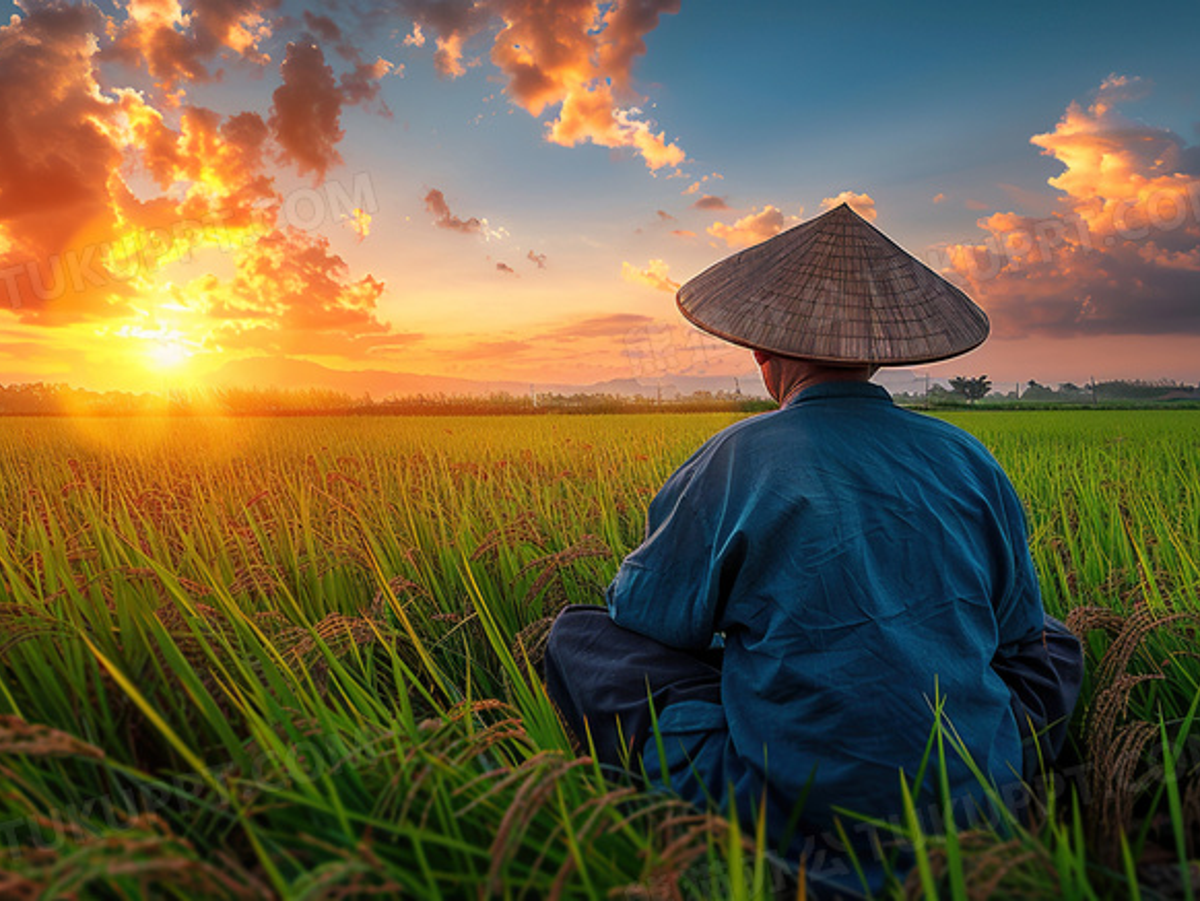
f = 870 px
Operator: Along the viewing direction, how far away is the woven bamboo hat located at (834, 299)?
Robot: approximately 1.23 metres
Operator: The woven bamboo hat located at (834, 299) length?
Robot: approximately 0.44 metres
